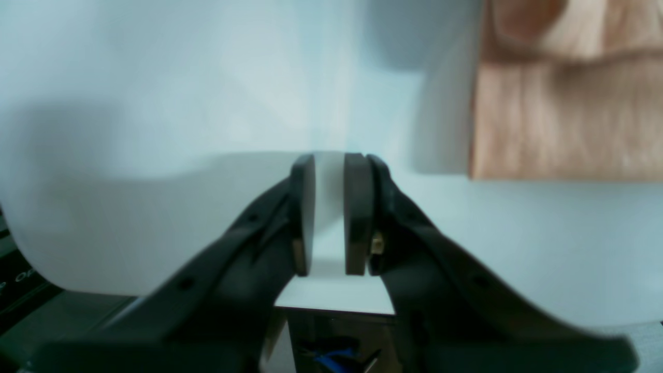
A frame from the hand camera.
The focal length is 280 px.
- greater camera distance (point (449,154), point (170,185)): point (170,185)
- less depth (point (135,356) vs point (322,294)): point (135,356)
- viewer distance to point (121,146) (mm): 153
